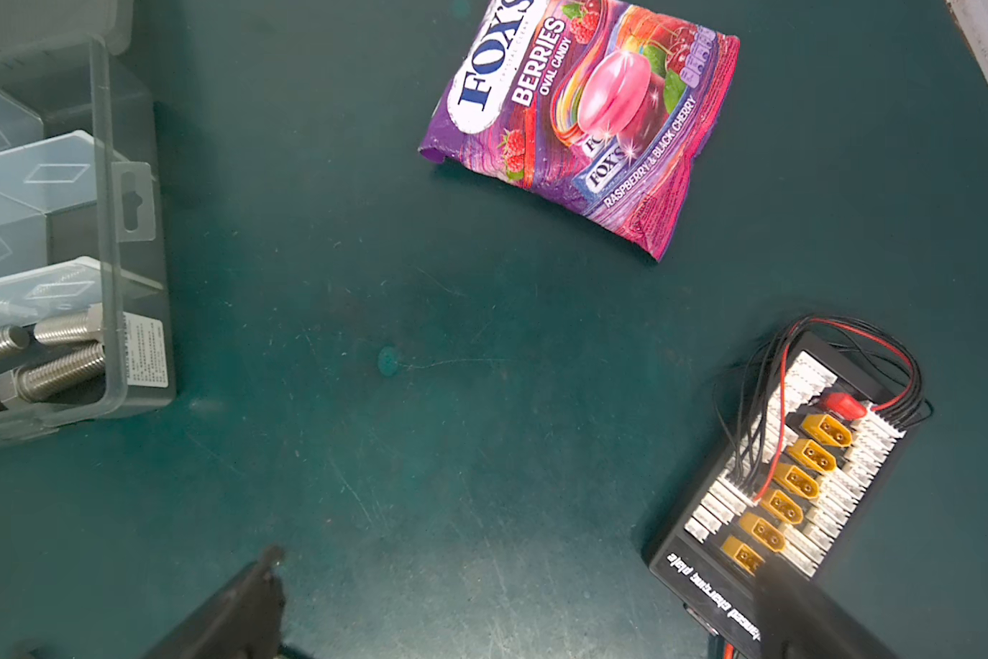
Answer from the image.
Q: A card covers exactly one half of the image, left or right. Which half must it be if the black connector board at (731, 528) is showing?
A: left
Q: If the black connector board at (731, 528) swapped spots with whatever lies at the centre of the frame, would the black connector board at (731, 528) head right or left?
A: left
